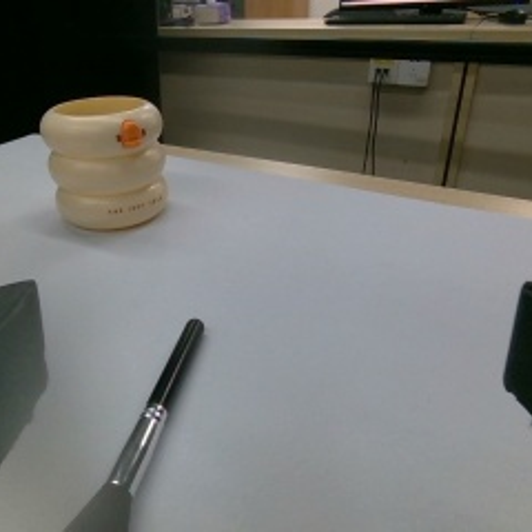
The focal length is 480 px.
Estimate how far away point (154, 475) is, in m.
0.207
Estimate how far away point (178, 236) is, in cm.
41.0
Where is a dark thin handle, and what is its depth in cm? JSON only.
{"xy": [167, 384], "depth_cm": 24.4}
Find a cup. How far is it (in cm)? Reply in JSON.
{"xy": [100, 129], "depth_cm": 37.4}
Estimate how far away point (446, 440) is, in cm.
21.6
